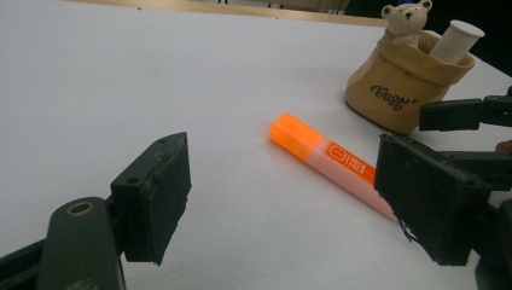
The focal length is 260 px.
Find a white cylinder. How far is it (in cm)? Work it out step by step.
Position in the image: (461, 35)
Edges: (443, 34), (467, 51)
Size in pixels = √((467 − 443)² + (51 − 34)²) = 29 px
Actual size ≈ 2.4 cm
Distance from the camera = focal length × actual size ÷ size in pixels = 260 × 2.4 ÷ 29 = 21.5 cm
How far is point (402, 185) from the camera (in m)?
0.082
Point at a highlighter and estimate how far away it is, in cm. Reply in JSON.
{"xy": [339, 166], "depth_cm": 18.5}
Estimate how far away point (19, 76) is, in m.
0.198
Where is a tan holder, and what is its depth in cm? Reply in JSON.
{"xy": [402, 79], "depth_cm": 22.4}
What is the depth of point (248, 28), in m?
0.360
